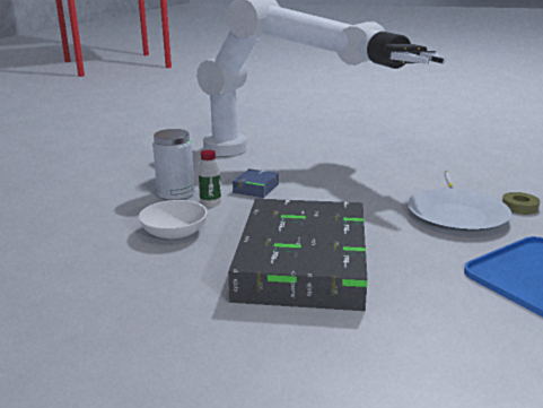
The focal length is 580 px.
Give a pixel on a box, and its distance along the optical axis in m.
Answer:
[255, 183], 1.218 m

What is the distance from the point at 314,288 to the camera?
831 mm

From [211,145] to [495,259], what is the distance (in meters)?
0.753

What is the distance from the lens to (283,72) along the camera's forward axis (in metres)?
2.446

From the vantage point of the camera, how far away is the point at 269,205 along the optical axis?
3.451ft

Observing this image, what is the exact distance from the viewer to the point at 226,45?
53.41 inches

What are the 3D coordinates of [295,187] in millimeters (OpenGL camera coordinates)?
(52, 37, -1275)

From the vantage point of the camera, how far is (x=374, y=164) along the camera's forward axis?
1.404 meters

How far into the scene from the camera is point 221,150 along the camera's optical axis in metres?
1.452

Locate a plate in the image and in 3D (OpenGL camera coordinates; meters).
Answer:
[458, 208], at (0.371, -0.009, -1.155)

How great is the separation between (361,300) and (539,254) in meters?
0.359

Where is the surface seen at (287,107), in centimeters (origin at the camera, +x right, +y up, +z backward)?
(5.2, 31.6, -190.8)

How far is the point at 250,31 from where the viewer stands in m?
1.287

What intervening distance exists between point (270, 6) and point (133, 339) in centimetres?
83.9

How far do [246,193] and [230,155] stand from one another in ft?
0.835

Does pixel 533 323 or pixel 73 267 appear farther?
pixel 73 267

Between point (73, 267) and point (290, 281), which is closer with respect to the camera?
point (290, 281)

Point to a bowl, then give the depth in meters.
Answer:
(173,218), 1.109 meters

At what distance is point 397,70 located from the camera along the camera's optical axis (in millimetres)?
2466
